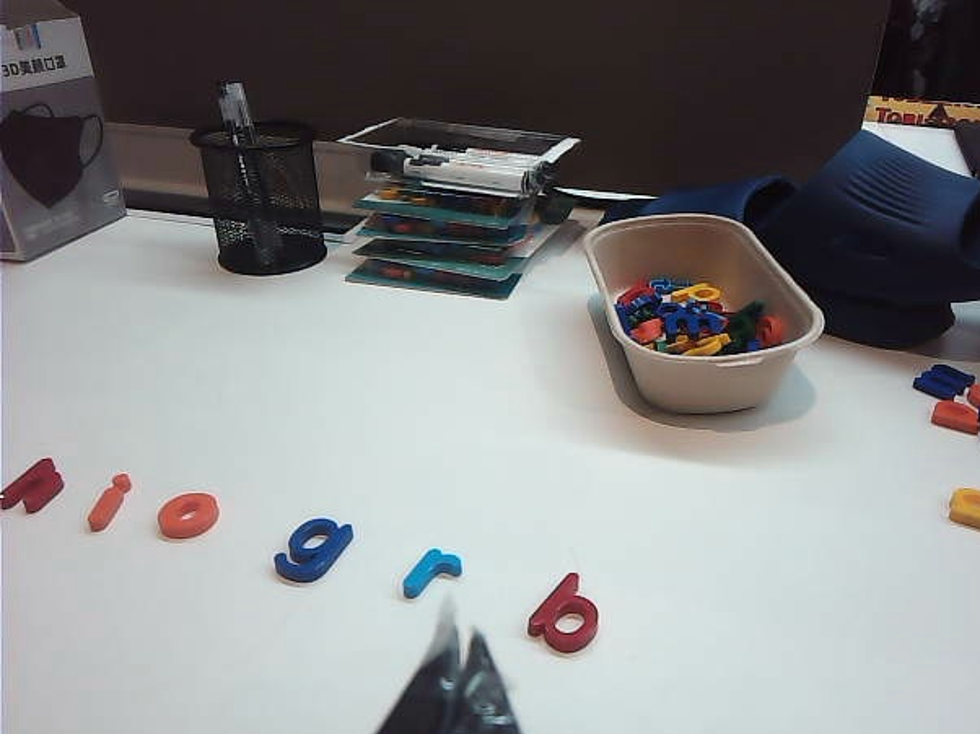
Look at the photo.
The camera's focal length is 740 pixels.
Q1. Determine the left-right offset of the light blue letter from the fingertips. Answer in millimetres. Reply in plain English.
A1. Around 35 millimetres left.

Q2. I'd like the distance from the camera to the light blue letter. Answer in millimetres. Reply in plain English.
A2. I'd estimate 307 millimetres.

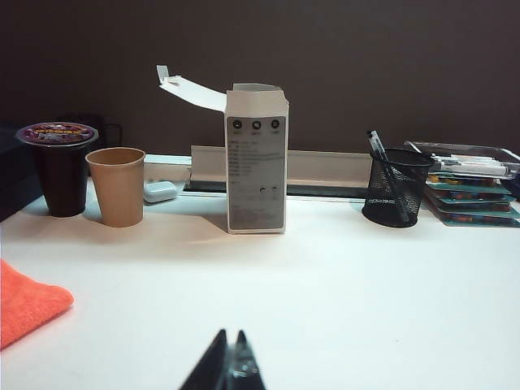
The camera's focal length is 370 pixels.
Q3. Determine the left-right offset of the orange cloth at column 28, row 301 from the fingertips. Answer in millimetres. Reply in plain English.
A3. Around 211 millimetres left.

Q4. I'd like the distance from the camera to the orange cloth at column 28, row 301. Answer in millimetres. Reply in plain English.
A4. I'd estimate 339 millimetres.

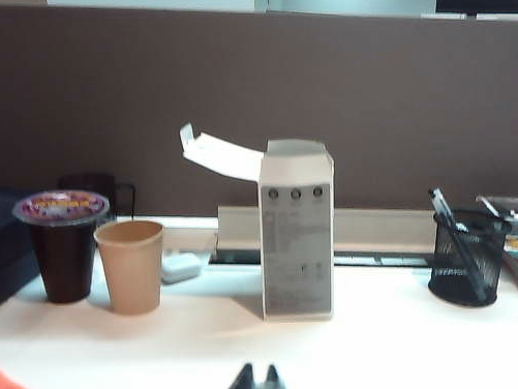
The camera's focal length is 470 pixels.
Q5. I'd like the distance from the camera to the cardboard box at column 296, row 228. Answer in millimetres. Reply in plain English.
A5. I'd estimate 495 millimetres.

